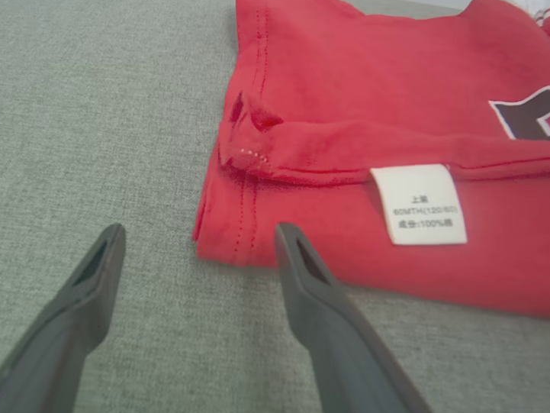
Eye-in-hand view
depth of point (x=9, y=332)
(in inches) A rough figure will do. 4
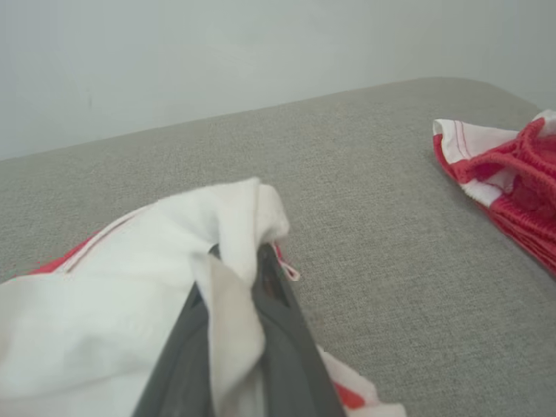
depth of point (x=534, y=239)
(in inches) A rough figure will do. 7
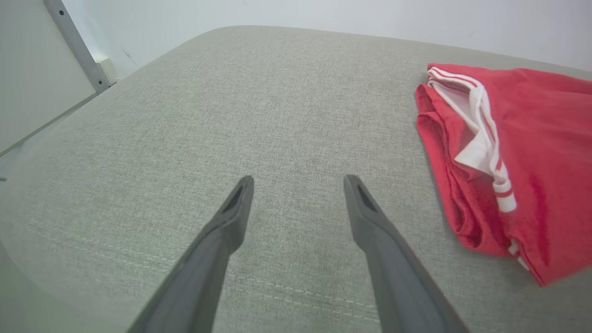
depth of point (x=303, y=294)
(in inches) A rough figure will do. 5
